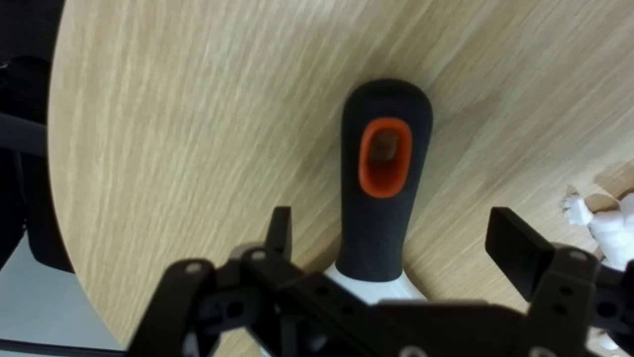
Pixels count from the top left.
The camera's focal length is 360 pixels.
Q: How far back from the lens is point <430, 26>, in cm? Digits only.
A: 14.0
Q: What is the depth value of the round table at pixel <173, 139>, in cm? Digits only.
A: 18.8
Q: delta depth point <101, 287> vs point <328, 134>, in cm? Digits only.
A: 11.5
